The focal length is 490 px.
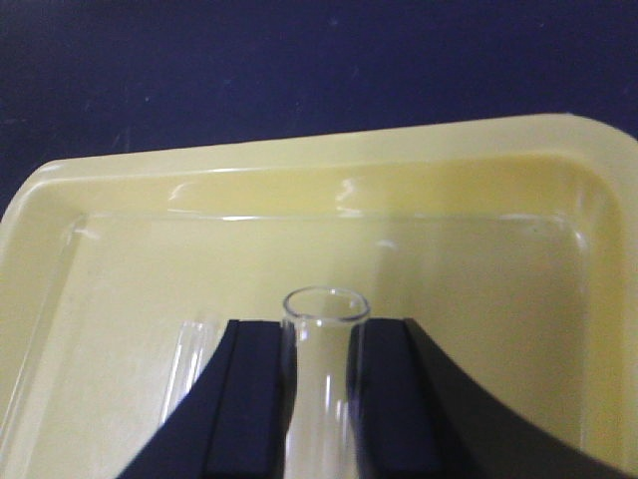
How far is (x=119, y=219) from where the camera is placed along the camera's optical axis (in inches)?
11.46

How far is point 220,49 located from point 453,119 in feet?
0.537

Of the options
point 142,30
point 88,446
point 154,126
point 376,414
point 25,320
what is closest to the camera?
point 376,414

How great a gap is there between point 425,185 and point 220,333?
0.117m

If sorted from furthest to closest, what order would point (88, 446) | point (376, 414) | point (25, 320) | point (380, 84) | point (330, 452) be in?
1. point (25, 320)
2. point (88, 446)
3. point (380, 84)
4. point (330, 452)
5. point (376, 414)

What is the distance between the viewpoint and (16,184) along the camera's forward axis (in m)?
0.373

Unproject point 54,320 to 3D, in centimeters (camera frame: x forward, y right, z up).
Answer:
(28.4, -14.9, -5.4)

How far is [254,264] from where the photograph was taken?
22.9 centimetres

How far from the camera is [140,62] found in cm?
34.2

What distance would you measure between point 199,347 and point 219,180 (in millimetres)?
79

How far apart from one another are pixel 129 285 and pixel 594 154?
0.230 metres

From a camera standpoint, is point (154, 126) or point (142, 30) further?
point (142, 30)

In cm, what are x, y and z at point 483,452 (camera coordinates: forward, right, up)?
(6.4, 2.2, -2.9)

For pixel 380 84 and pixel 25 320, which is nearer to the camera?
pixel 380 84

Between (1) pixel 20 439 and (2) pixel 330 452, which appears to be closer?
(2) pixel 330 452

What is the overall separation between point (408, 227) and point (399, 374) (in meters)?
0.105

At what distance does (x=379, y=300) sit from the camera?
7.58 inches

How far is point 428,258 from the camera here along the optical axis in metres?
0.187

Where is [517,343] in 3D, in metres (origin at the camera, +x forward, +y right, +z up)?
(0.163, 0.067, -0.039)

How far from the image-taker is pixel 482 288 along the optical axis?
0.570 ft

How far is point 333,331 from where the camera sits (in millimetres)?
123

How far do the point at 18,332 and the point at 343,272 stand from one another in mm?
194

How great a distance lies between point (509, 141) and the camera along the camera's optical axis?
154mm
